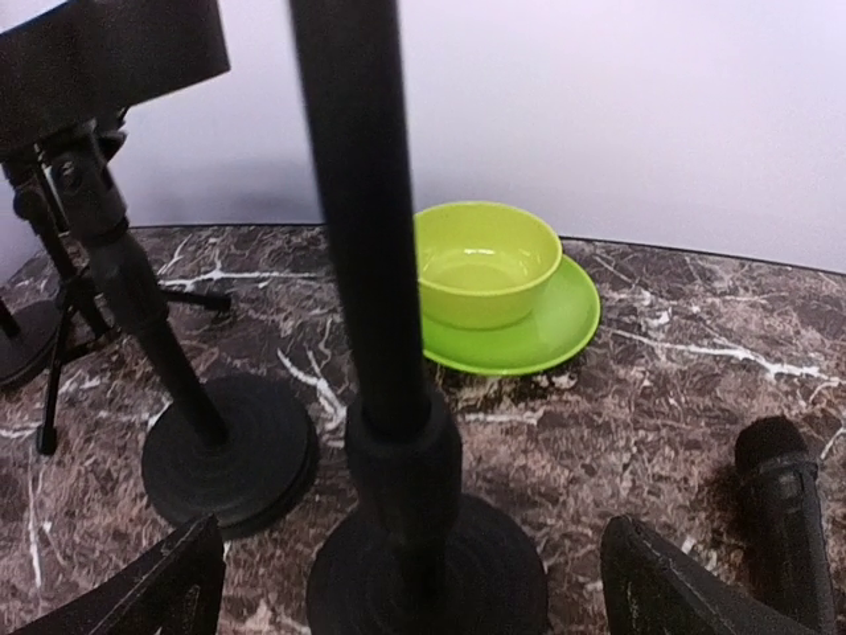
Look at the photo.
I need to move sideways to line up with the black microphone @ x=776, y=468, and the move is 18 cm to the right.
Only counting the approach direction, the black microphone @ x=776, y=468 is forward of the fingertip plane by 5 cm.
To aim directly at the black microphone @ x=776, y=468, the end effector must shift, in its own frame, down.
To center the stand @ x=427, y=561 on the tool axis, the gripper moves 0 cm to the right and 3 cm down.
